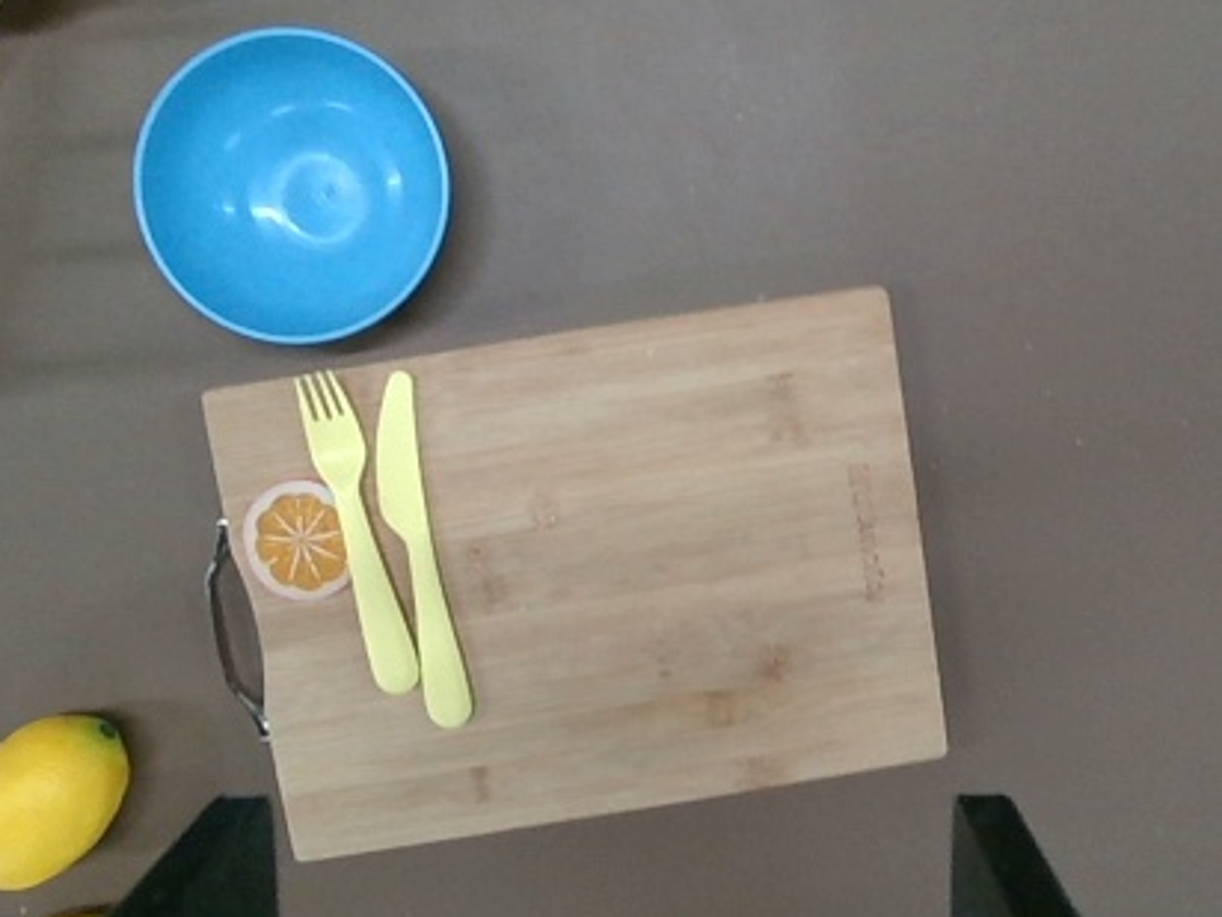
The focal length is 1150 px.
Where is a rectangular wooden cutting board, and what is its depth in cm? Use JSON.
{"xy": [624, 565], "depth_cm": 55.9}
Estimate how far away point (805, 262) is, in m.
0.563
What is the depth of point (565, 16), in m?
0.547
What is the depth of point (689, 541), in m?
0.560
